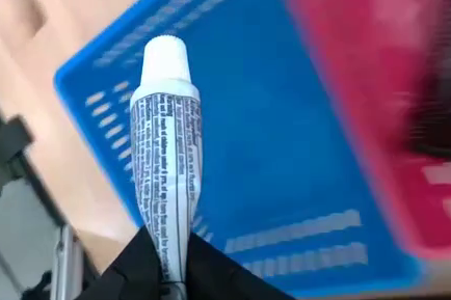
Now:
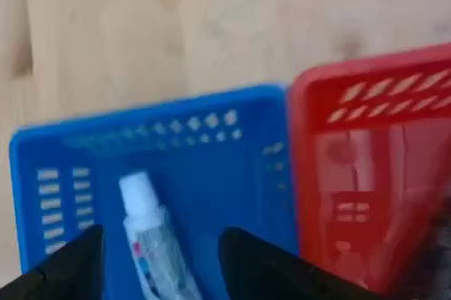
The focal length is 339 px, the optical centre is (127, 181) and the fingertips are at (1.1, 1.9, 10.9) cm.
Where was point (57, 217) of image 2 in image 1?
[116, 130]
